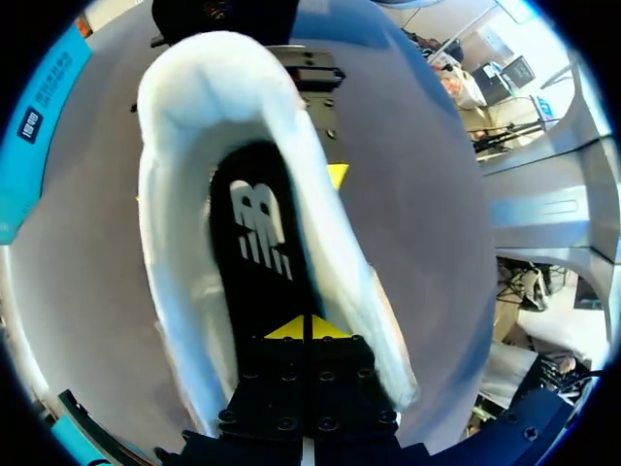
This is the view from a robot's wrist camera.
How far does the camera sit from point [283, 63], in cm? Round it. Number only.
8
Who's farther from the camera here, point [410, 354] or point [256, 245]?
point [410, 354]
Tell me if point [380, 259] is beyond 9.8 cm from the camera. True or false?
true
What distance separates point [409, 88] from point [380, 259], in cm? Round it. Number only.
22
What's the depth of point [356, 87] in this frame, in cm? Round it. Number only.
17
